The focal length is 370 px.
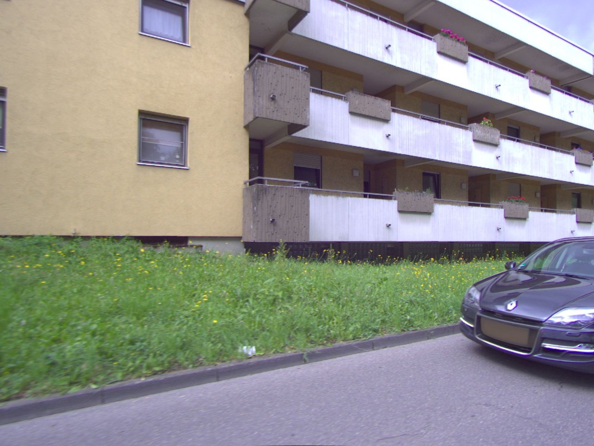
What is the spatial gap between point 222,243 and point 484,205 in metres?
13.0

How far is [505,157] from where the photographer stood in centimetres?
1473

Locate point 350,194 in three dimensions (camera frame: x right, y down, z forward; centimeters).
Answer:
(185, -95, 1263)

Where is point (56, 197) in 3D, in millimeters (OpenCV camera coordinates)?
(-4624, -473, 7144)

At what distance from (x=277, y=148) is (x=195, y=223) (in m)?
4.01

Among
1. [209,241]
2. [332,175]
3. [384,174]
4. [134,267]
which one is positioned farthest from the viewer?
[384,174]

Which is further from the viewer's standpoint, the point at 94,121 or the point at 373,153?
the point at 373,153

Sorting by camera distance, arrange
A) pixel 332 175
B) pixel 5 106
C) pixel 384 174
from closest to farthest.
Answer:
pixel 5 106 < pixel 332 175 < pixel 384 174

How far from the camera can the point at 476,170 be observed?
1636cm

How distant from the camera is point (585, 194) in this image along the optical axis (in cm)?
2114

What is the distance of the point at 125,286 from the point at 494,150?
1421 cm

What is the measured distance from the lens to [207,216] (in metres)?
8.58

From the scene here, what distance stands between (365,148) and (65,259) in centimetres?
929

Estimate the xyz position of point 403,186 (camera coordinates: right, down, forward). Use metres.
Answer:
(4.08, -1.33, 13.90)

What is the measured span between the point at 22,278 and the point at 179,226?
3.41 meters

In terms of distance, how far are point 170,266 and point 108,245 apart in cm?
188

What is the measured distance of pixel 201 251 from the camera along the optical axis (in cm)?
777

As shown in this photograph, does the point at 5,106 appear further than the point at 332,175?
No

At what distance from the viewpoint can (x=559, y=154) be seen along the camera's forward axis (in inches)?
663

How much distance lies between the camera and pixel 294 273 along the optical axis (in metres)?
6.84

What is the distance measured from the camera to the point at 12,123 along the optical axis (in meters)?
6.86

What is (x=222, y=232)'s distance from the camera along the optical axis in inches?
345

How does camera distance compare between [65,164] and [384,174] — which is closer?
[65,164]
